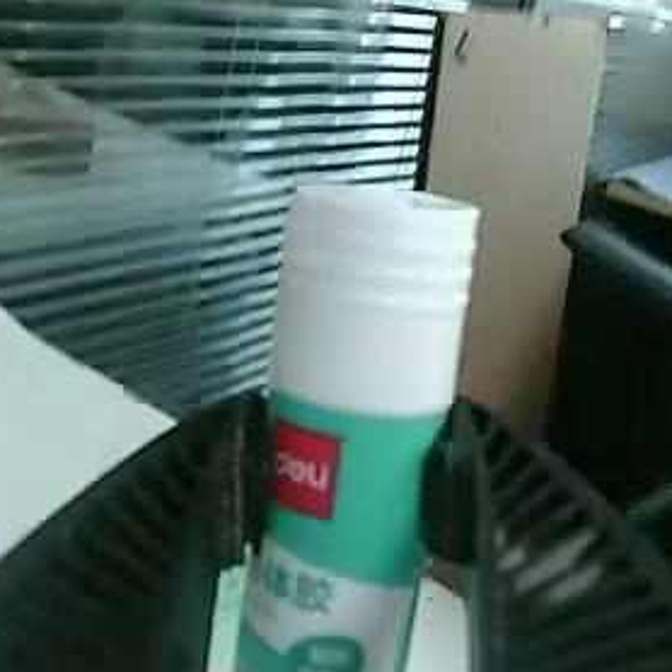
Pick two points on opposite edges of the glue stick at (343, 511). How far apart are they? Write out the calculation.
Real size ≈ 1.8 cm
Edges: (268, 503), (420, 521)
Size in the image = √((420 - 268)² + (521 - 503)²) = 153 px
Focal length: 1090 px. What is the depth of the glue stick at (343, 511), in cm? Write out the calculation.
Depth = focal length × real size / size in the image = 1090 × 1.8 / 153 = 12.8 cm
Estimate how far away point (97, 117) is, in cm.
90.0
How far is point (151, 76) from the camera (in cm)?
93.0
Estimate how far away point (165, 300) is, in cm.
103.1
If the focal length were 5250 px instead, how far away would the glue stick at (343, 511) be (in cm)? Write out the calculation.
Depth = focal length × real size / size in the image = 5250 × 1.8 / 153 = 61.8 cm
